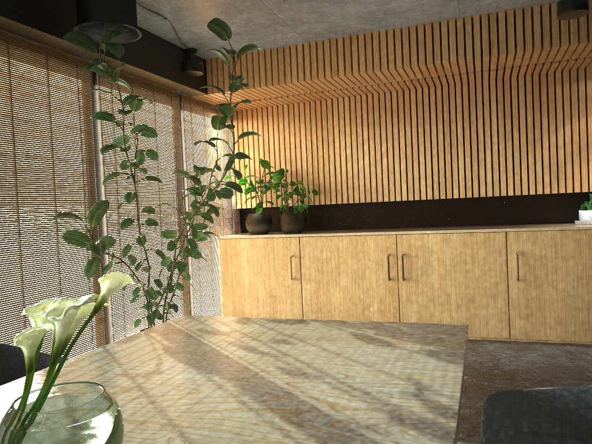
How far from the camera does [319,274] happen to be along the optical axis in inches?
256

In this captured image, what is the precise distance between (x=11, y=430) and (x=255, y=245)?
5621mm

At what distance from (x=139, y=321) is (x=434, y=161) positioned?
4.03 m

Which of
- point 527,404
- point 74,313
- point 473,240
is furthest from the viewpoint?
point 473,240

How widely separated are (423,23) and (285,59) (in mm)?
1584

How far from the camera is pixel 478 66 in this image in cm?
561

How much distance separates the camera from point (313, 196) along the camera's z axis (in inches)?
281

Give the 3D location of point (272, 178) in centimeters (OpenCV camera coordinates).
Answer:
(-32, -59, 699)

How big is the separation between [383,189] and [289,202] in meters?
1.32

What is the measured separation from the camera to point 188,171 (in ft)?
20.8

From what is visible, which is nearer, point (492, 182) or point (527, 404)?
point (527, 404)

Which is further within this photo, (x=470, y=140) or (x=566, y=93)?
(x=470, y=140)

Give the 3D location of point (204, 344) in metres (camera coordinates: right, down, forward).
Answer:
(-0.47, 0.63, 2.64)

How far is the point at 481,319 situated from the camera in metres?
5.85

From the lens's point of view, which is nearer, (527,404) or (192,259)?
(527,404)

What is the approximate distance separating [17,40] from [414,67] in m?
3.79

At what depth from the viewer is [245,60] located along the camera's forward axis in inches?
242

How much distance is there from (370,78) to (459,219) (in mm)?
2184

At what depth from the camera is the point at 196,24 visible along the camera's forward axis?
5.14 metres

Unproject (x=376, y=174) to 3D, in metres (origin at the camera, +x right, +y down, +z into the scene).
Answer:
(1.07, -0.63, 6.85)

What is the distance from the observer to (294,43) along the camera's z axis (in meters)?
5.86

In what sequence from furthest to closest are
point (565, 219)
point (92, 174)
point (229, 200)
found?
point (229, 200) > point (565, 219) > point (92, 174)

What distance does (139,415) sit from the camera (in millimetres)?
1752
